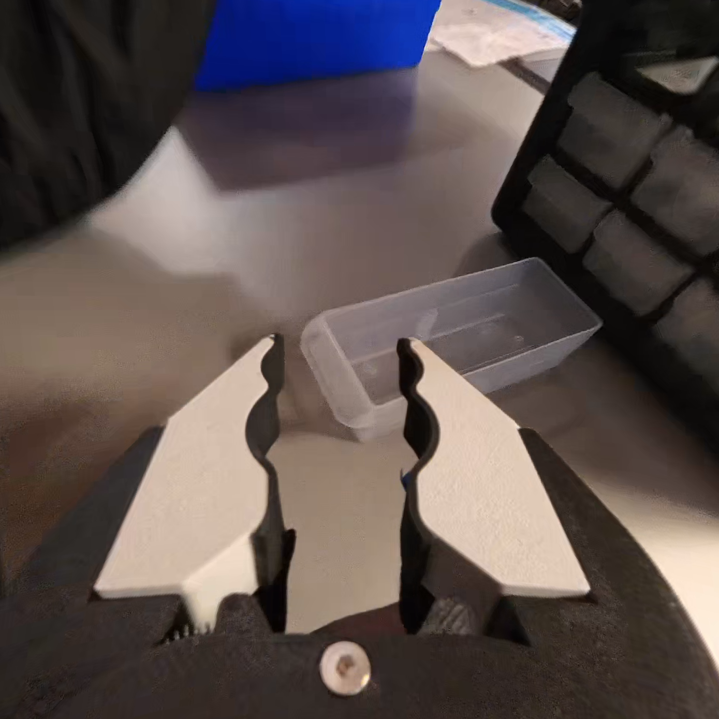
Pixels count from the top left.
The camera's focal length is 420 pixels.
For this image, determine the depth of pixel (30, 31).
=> About 179 millimetres.
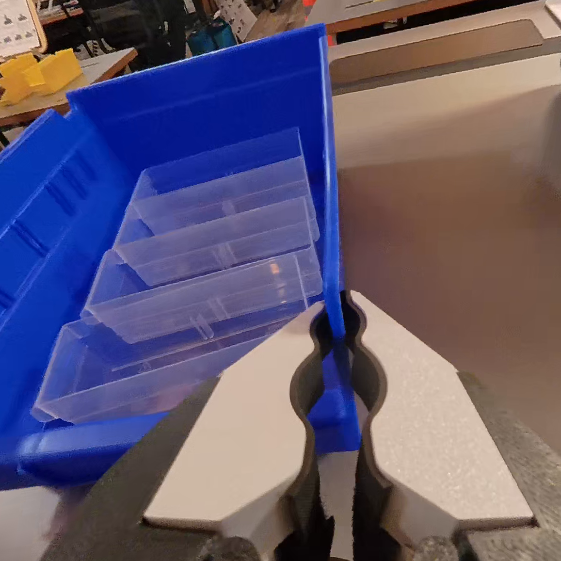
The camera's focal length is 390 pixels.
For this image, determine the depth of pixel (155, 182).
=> About 392 millimetres.
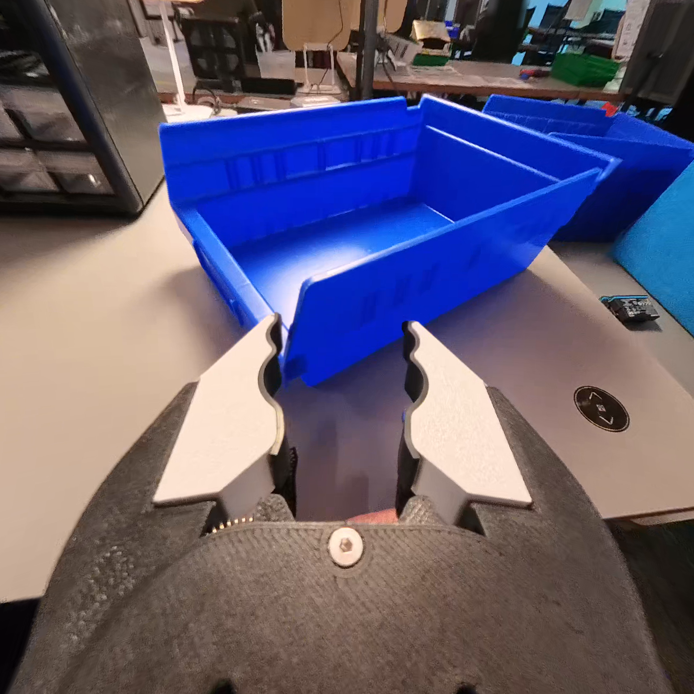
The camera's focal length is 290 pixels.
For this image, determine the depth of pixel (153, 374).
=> About 200 millimetres.
